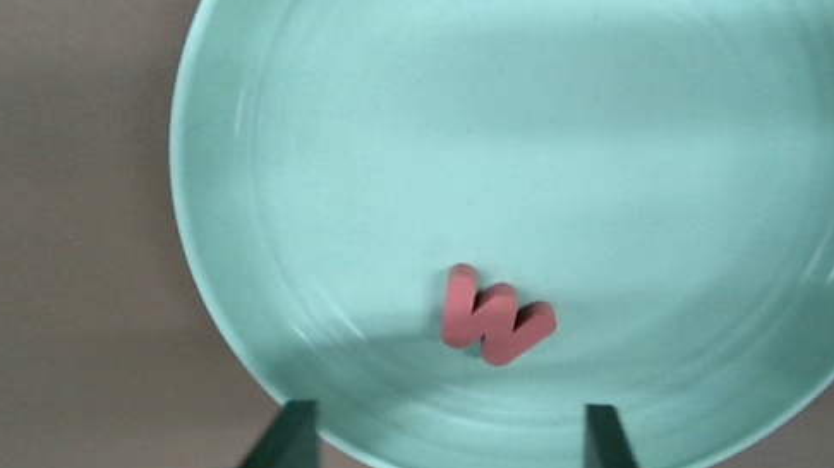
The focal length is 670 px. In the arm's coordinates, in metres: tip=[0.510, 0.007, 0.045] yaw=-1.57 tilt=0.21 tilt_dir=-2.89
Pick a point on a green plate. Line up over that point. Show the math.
Green plate: pixel (584, 42)
Where the gripper would land: (454, 350)
Error right in the picture ~ 0.038 m
Error up in the picture ~ 0.091 m
Picture right, in the arm's axes = (cos(yaw), sin(yaw)) = (cos(-1.57), sin(-1.57)) = (0.001, -1.000)
Picture up, in the arm's axes = (-sin(yaw), cos(yaw)) = (1.000, 0.001)
Move = error right * picture right + error up * picture up = 0.038 * (0.001, -1.000) + 0.091 * (1.000, 0.001) = (0.091, -0.038) m
Goal = tip + move = (0.510, 0.007) + (0.091, -0.038) = (0.601, -0.031) m
Distance to move = sqrt(0.091**2 + (-0.038)**2) = 0.099 m
Lined up before moving (within 0.02 m)? 0.099 >= 0.02, so no
